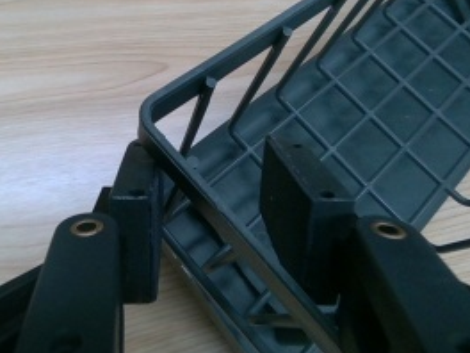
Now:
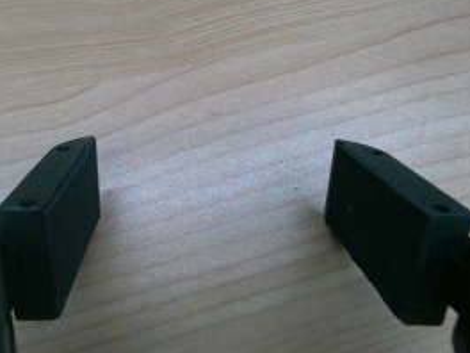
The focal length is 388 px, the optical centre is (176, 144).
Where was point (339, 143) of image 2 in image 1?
on the gripper
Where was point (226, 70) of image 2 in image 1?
out of view
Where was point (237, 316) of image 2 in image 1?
out of view
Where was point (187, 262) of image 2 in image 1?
out of view
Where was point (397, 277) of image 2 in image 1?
on the gripper
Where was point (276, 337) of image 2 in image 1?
out of view
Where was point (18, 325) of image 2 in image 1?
on the gripper
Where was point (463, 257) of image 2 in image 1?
on the gripper
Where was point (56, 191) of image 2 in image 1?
on the gripper
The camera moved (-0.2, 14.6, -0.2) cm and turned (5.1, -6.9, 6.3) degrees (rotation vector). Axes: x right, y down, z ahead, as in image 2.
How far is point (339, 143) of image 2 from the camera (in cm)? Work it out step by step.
Same point in image 1: it moves with the camera, so can't triangulate
Depth by eye ≈ 8.9 cm
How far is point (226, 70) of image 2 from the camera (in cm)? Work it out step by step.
Same point in image 1: out of view, so can't triangulate
Depth by eye ≈ 13.4 cm
